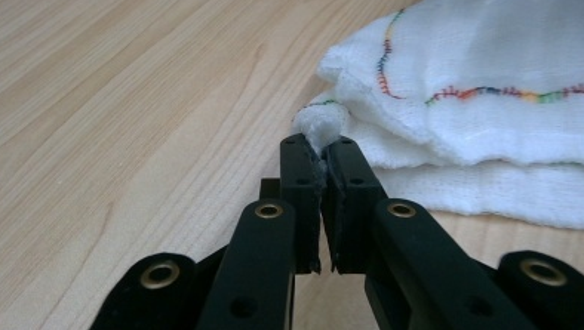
Query: which one closer to camera, the spot at pixel <168, 88> or the spot at pixel <575, 206>?
Result: the spot at pixel <575, 206>
Query: which one closer to camera, the spot at pixel <377, 145> or the spot at pixel <122, 162>?
Result: the spot at pixel <377, 145>
Query: which one closer to camera, the spot at pixel <144, 206> or the spot at pixel <439, 151>?
Result: the spot at pixel <439, 151>
Query: Report the depth value at the spot at pixel <116, 230>. Write numbers in words.
Result: thirteen centimetres
Query: Tell me how far it is between the spot at pixel <116, 230> and the spot at pixel <122, 162>. Write numbers in words.
Result: three centimetres
